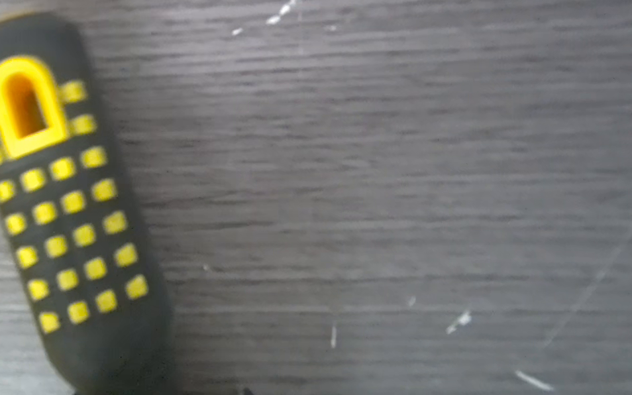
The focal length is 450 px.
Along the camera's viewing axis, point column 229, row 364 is 9.7 cm out.
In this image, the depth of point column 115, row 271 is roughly 7.2 cm.
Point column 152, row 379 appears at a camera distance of 7.9 cm.
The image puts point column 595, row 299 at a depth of 11.1 cm.
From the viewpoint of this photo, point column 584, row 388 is 11.2 cm away.
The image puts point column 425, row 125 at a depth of 10.2 cm.
